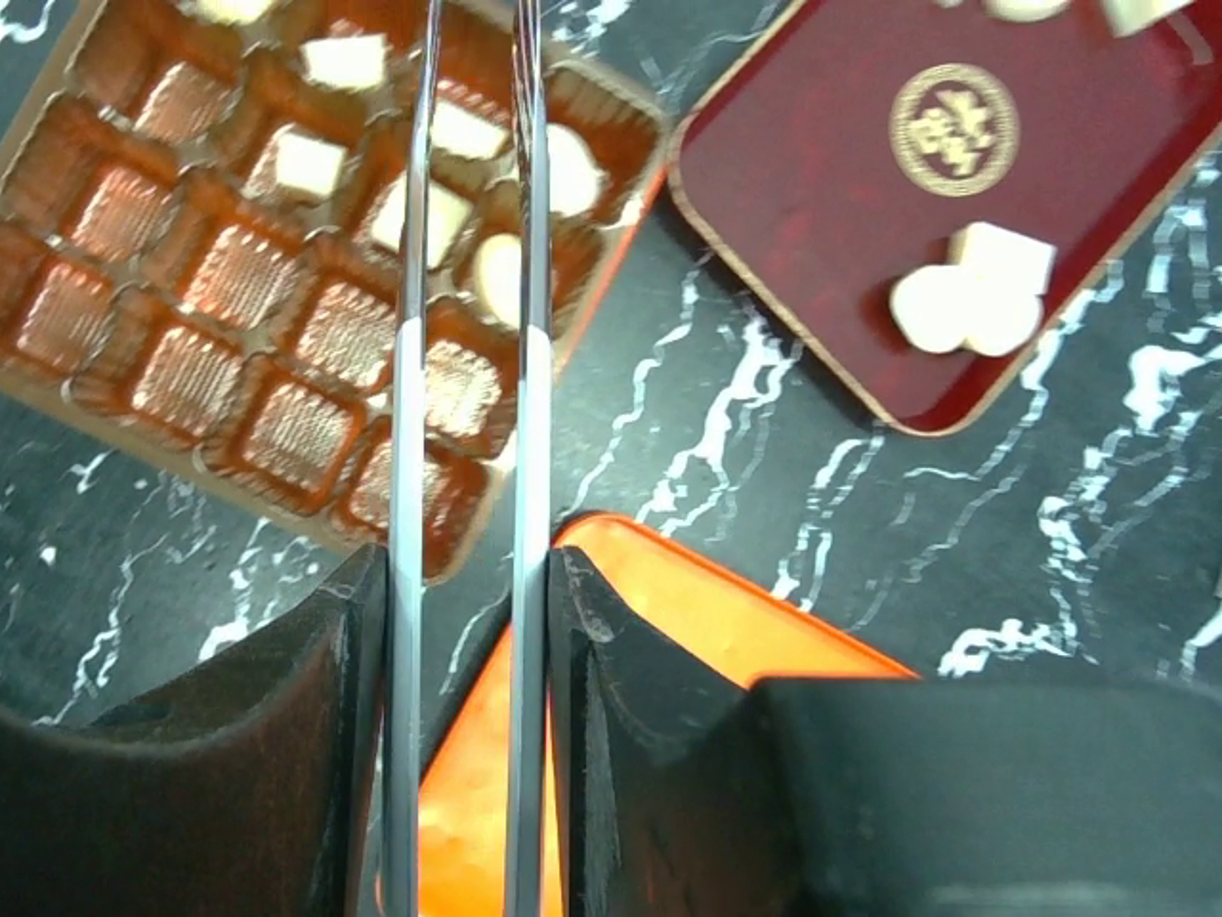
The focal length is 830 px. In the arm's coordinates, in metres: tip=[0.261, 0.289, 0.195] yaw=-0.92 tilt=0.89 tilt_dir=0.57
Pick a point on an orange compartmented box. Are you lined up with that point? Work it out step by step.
Orange compartmented box: pixel (163, 295)
Going straight down, the gripper lands at: (446, 523)
Offset right in the picture ≈ -0.093 m
Offset up in the picture ≈ 0.077 m
Picture right, in the arm's axes = (cos(yaw), sin(yaw)) = (cos(-0.92), sin(-0.92)) = (0.606, -0.796)
Picture up, in the arm's axes = (-sin(yaw), cos(yaw)) = (0.796, 0.606)
Move = offset right · picture right + offset up · picture up = -0.093 · (0.606, -0.796) + 0.077 · (0.796, 0.606) = (0.005, 0.121) m
Target = tip + move = (0.261, 0.289) + (0.005, 0.121) = (0.266, 0.410) m
Distance to move = √(0.005² + 0.121²) = 0.121 m
Lined up (within 0.02 m)? 0.121 ≥ 0.02, so no
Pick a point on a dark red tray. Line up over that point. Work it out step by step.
Dark red tray: pixel (821, 214)
Going straight down, the gripper lands at: (446, 523)
Offset right in the picture ≈ 0.157 m
Offset up in the picture ≈ 0.124 m
Picture right, in the arm's axes = (cos(yaw), sin(yaw)) = (cos(-0.92), sin(-0.92)) = (0.606, -0.796)
Picture up, in the arm's axes = (-sin(yaw), cos(yaw)) = (0.796, 0.606)
Move = offset right · picture right + offset up · picture up = 0.157 · (0.606, -0.796) + 0.124 · (0.796, 0.606) = (0.194, -0.050) m
Target = tip + move = (0.261, 0.289) + (0.194, -0.050) = (0.455, 0.239) m
Distance to move = √(0.194² + (-0.050)²) = 0.200 m
Lined up already (within 0.02 m)? 0.200 ≥ 0.02, so no
